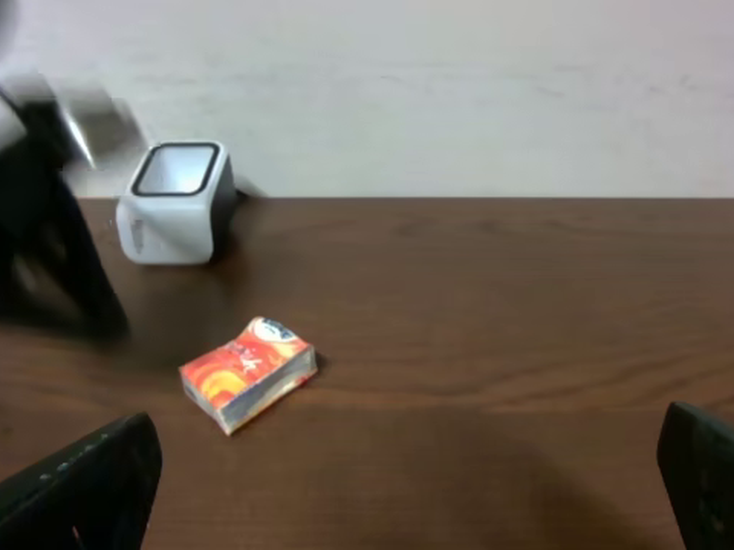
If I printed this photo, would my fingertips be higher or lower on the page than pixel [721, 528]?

In the photo, the fingertips appear higher than pixel [721, 528].

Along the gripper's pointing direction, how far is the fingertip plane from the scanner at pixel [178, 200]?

That'd be 0.354 meters.

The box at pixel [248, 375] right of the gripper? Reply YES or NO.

NO

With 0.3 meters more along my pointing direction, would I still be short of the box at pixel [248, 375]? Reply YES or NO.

NO

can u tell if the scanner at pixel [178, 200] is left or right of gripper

Left!

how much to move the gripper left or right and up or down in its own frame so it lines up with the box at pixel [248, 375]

It's 0.094 meters left and 0.111 meters down.

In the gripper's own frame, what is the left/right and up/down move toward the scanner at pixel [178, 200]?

Go 0.201 meters left and 0.053 meters down.

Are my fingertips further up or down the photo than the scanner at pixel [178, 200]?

The fingertips are further down in the photo.

